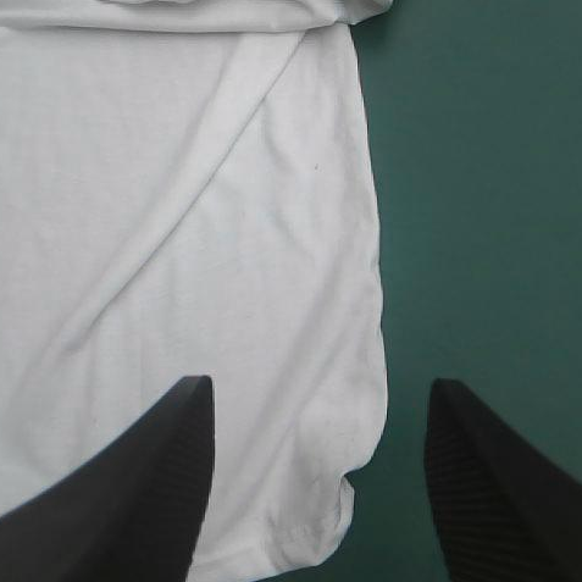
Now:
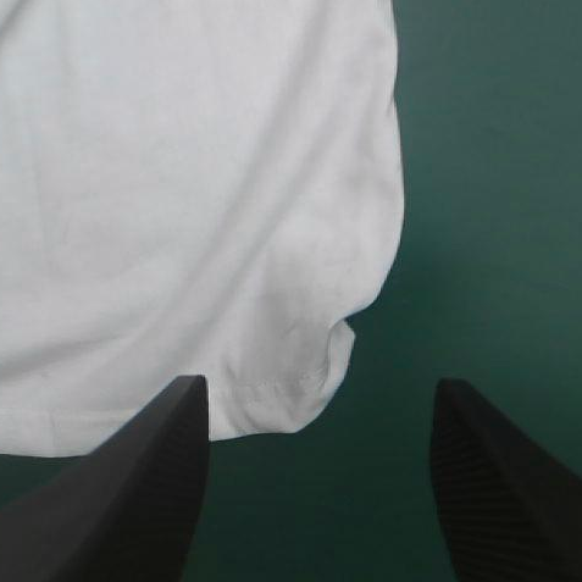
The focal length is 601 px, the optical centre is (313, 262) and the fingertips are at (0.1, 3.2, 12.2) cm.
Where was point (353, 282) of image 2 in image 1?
[355, 447]
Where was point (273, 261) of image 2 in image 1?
[301, 434]
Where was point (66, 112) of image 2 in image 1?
[168, 328]
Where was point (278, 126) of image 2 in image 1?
[307, 341]
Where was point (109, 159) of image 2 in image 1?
[193, 359]
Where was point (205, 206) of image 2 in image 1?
[257, 395]
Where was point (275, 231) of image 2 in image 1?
[302, 413]
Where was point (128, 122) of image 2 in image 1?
[208, 335]
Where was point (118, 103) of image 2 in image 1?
[203, 323]
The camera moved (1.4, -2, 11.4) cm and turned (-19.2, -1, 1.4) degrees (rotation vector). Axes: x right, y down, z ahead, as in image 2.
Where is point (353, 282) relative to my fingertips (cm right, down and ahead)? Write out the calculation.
In image 1: (355, 447)
Lens distortion: small
With the camera's turn undone = (355, 447) rotated by (19.2, 1, -1.4) degrees = (366, 239)
Shift in y = 239 − 282 = -43 px
Pixels from centre = 239 − 262 = -23 px
Depth = (focal length × move down − pixels from centre × move ahead) / shift = (601 × (-2) − (-23) × 11.4) / (-43) = (-1202 − (-262.2)) / (-43) = -939.8 / (-43) = 21.9 cm
Right of the camera = (x − centre x) × depth / focal length = (353 − 313) × 21.9 / 601 = 1.5 cm
Down from the camera = (y − centre y) × depth / focal length = (282 − 262) × 21.9 / 601 = 0.7 cm
Offset = (right, down, depth) − fingertips = (1.5, 0.7, 21.9) − (0.1, 3.2, 12.2) = (1.4, -2.5, 9.7) cm
Between the fingers? no
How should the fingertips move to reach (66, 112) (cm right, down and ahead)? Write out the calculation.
In image 1: (168, 328)
Lens distortion: small
With the camera's turn undone = (168, 328) rotated by (19.2, 1, -1.4) degrees = (176, 128)
Shift in x = 176 − 66 = 110 px
Pixels from centre = 176 − 313 = -137 px
Depth = (focal length × move right − pixels from centre × move ahead) / shift = (601 × 1.4 − (-137) × 11.4) / 110 = (841.4 − (-1561.8)) / 110 = 2403.2 / 110 = 21.8 cm
Right of the camera = (x − centre x) × depth / focal length = (66 − 313) × 21.8 / 601 = -9.0 cm
Down from the camera = (y − centre y) × depth / focal length = (112 − 262) × 21.8 / 601 = -5.4 cm
Offset = (right, down, depth) − fingertips = (-9.0, -5.4, 21.8) − (0.1, 3.2, 12.2) = (-9.1, -8.6, 9.6) cm
Between the fingers? no
